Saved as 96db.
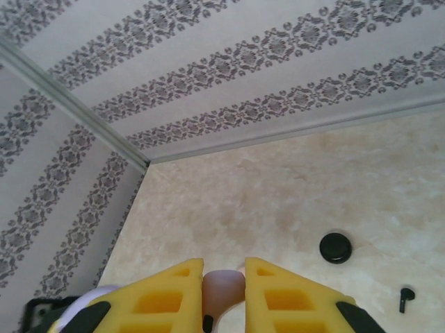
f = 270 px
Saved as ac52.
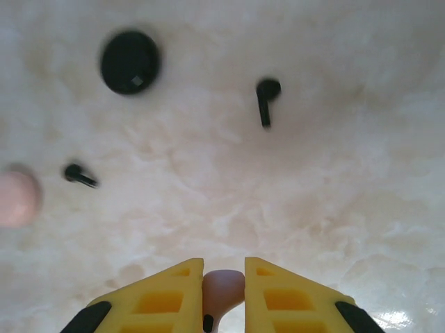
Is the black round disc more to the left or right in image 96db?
right
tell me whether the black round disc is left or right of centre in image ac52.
left
